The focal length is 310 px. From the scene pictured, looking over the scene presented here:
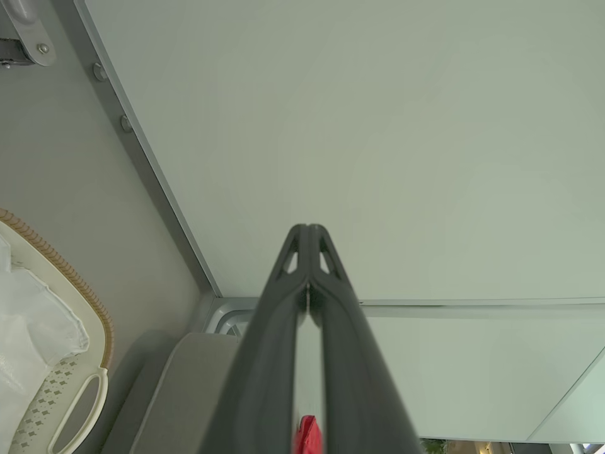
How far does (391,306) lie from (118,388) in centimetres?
67.3

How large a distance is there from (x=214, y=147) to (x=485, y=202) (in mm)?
549

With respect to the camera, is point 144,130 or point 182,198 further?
point 182,198

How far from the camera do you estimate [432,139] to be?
544mm

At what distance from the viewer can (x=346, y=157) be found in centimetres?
59.2

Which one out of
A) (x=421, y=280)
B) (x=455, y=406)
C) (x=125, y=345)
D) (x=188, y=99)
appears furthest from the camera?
(x=455, y=406)

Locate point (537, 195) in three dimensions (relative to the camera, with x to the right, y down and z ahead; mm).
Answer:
(448, -59, 577)

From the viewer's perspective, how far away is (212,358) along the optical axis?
0.626 meters

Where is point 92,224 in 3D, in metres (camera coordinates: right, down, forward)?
(-0.401, -0.006, 0.578)

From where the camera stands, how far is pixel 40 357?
0.411 m

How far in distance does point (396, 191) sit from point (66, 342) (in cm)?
60.7

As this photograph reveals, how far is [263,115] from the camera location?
1.832 ft

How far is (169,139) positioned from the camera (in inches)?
24.05

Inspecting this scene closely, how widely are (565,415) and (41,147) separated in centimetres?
165.6

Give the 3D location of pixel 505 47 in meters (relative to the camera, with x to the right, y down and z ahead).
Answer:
(0.299, -0.264, 0.435)

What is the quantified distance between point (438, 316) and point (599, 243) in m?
0.383

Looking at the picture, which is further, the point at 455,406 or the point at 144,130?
the point at 455,406

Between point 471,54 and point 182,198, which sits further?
point 182,198

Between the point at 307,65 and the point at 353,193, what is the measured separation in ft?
0.863

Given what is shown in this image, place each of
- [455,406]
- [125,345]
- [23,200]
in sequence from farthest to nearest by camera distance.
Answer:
1. [455,406]
2. [125,345]
3. [23,200]

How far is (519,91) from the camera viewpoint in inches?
18.52

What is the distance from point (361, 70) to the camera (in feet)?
1.606

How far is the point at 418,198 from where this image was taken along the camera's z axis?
0.628 metres
